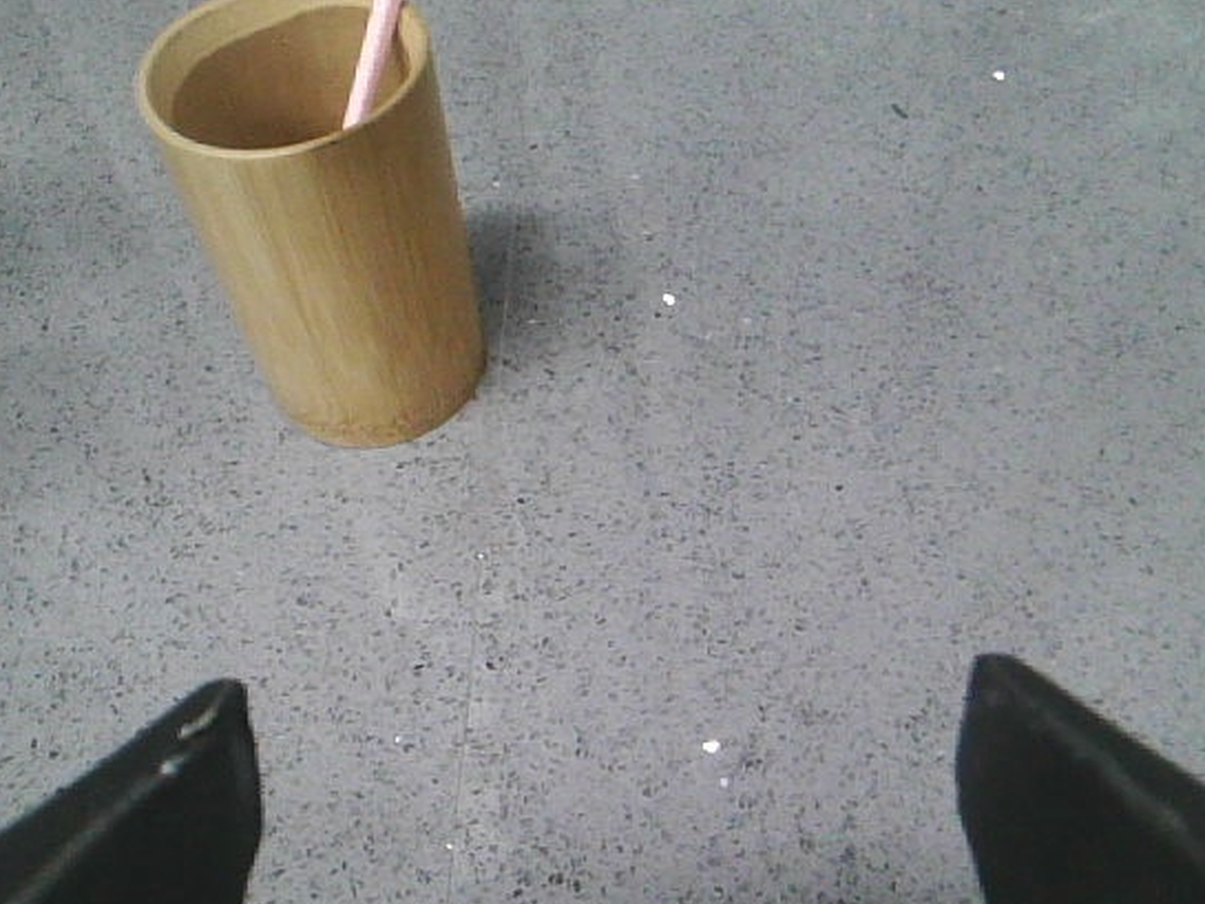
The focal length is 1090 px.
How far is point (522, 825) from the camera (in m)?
0.305
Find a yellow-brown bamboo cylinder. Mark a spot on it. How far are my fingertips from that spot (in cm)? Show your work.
Where the fingertips would meet: pixel (628, 750), depth ≈ 11.7 cm
Yellow-brown bamboo cylinder: pixel (323, 213), depth ≈ 29.5 cm
Ahead = object depth − fingertip depth = 29.5 − 11.7 = 17.8 cm
Right of the fingertips ≈ -7.8 cm
Down from the fingertips ≈ -9.6 cm
Distance = √(ahead² + right² + down²) = √(17.8² + (-7.8)² + (-9.6)²) = 21.7 cm
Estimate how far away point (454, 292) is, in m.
0.354
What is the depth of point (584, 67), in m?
0.517
